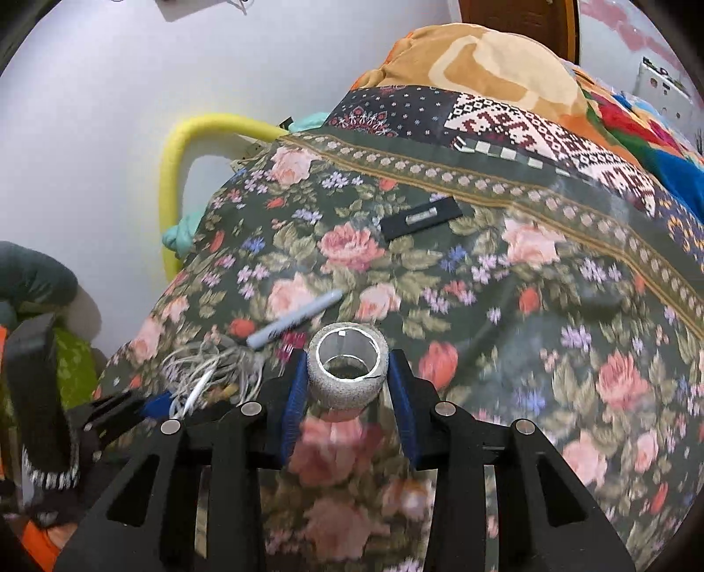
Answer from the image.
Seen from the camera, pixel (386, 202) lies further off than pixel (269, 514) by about 13 centimeters.
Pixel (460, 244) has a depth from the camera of 21 centimeters.
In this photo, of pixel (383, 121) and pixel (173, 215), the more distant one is pixel (173, 215).
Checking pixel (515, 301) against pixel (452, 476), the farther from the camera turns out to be pixel (515, 301).
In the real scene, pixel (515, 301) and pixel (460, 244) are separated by 7 centimeters, point to point.
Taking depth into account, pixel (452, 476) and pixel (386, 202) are 25 centimeters apart.
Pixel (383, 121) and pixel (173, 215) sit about 70 centimeters from each other.
